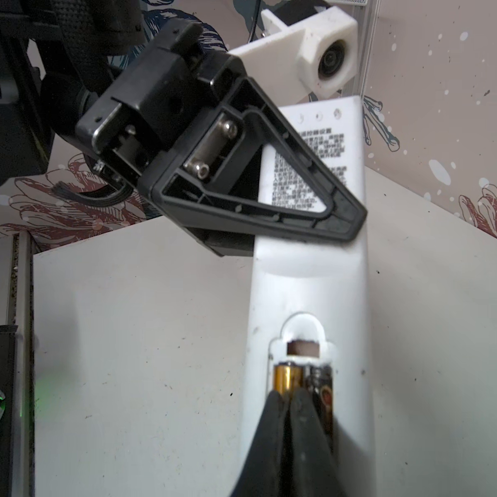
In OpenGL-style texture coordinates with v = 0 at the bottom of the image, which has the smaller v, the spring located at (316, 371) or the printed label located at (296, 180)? the spring
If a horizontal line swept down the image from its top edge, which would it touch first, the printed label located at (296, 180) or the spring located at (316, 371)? the printed label
